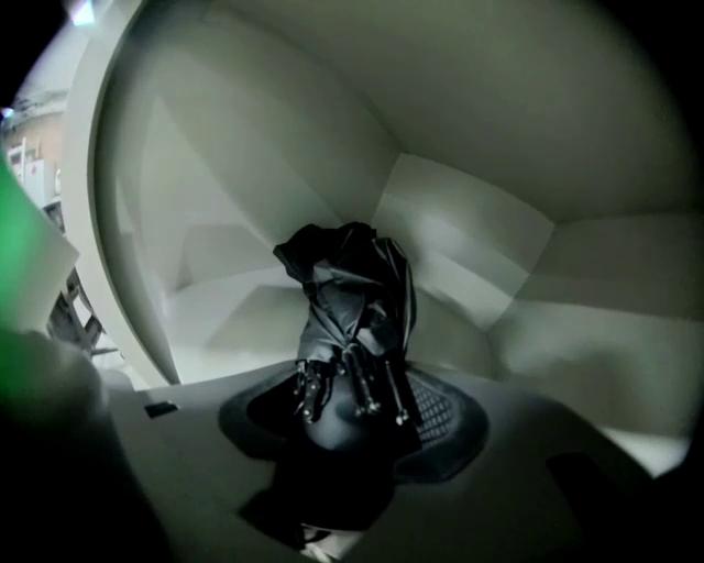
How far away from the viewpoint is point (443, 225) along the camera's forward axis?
0.28 m

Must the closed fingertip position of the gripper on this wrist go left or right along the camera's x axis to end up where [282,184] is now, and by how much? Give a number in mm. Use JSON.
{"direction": "left", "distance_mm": 70}

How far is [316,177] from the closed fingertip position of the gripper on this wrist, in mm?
204

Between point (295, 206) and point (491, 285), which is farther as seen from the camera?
point (491, 285)

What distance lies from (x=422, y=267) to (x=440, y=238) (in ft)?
0.22

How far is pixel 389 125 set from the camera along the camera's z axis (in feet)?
0.70

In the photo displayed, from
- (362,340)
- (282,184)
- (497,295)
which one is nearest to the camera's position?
(362,340)

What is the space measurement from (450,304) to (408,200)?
222 millimetres

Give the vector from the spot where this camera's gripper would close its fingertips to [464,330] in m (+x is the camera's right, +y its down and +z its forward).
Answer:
(0.210, 0.040, 0.154)

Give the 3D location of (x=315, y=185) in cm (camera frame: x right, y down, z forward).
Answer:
(-4.8, -12.1, 19.5)

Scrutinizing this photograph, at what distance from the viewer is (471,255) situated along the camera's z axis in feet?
0.86

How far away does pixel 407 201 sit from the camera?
12.10 inches

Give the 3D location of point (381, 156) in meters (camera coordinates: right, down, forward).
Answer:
(0.052, -0.223, 0.261)

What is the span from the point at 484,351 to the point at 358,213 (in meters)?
0.33

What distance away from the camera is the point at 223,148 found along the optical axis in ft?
0.31

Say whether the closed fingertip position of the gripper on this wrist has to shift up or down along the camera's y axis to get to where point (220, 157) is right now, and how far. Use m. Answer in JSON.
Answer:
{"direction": "up", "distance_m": 0.155}

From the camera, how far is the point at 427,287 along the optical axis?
0.32 metres

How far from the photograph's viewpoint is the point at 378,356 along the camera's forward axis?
0.278 ft

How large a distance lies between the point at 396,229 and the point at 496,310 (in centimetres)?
25.4

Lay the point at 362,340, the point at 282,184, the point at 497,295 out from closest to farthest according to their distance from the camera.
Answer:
the point at 362,340 → the point at 282,184 → the point at 497,295

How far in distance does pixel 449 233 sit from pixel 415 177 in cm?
13.1

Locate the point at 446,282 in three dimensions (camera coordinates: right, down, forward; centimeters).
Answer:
(18.1, 0.6, 29.7)

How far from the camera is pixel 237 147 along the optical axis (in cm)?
10.3

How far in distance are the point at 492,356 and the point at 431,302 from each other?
14.4 centimetres

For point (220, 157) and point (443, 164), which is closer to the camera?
point (220, 157)

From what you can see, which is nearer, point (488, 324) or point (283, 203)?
point (283, 203)

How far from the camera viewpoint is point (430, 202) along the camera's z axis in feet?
0.93
